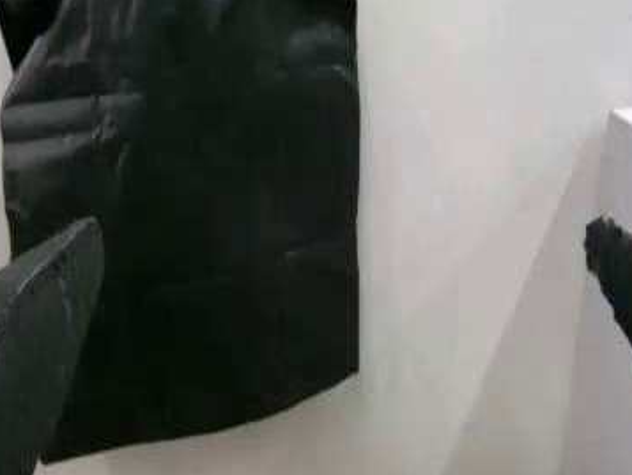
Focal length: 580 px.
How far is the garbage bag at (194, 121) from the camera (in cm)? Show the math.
Actual span ≈ 28.0 cm
Edge pixels: (4, 134), (358, 111)
Span in the image = √((358 − 4)² + (134 − 111)²) = 355 px
Distance = focal length × actual span / span in the image = 580 × 28.0 / 355 = 45.7 cm
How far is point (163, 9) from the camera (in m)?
0.422
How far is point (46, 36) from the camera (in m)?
0.444
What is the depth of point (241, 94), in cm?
44.2
